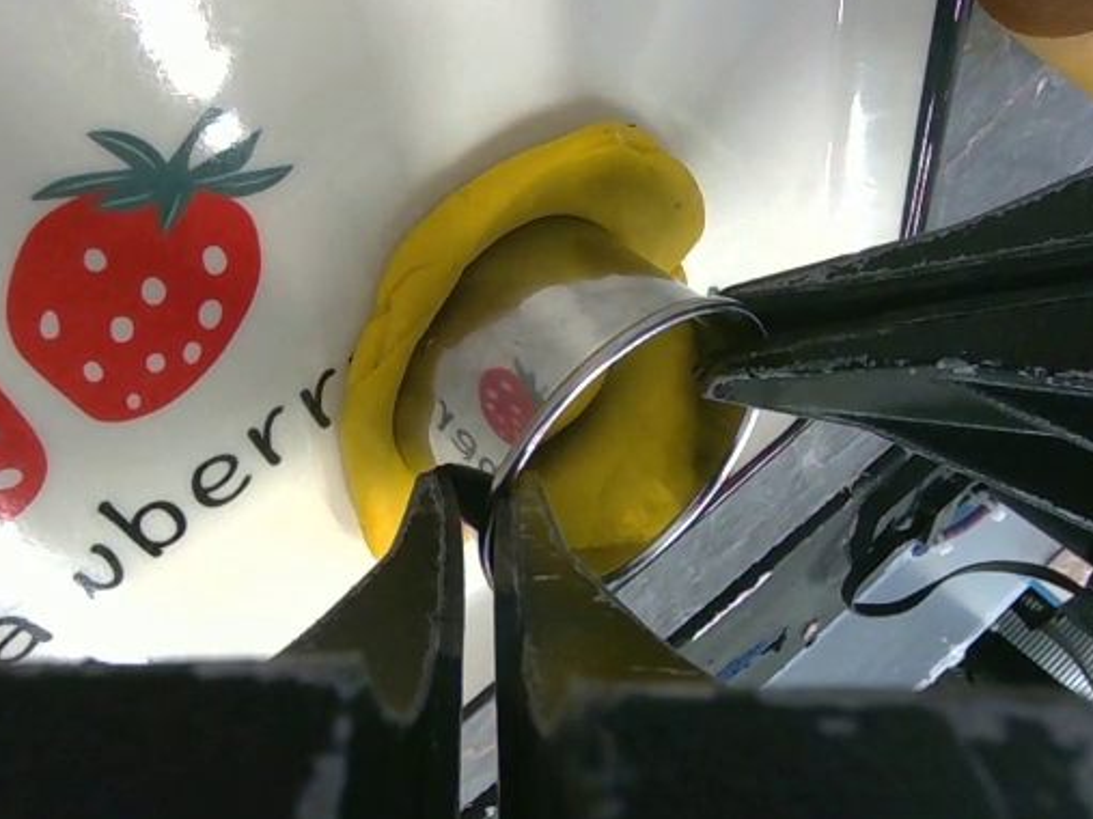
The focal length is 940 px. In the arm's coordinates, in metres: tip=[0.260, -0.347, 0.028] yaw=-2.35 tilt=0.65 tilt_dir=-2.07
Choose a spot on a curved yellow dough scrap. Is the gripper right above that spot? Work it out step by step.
Curved yellow dough scrap: at (604, 177)
Where the gripper would land: (410, 409)
Error right in the image ≈ 0.034 m
Error up in the image ≈ 0.037 m
Image right, in the arm's axes = (cos(yaw), sin(yaw)) = (cos(-2.35), sin(-2.35)) = (-0.703, -0.711)
Image up, in the arm's axes = (-sin(yaw), cos(yaw)) = (0.711, -0.703)
Move = error right × image right + error up × image up = 0.034 × (-0.703, -0.711) + 0.037 × (0.711, -0.703) = (0.002, -0.050) m
Target = tip + move = (0.260, -0.347) + (0.002, -0.050) = (0.262, -0.397) m
Distance to move = √(0.002² + (-0.050)²) = 0.050 m
Lined up (within 0.02 m)? 0.050 ≥ 0.02, so no
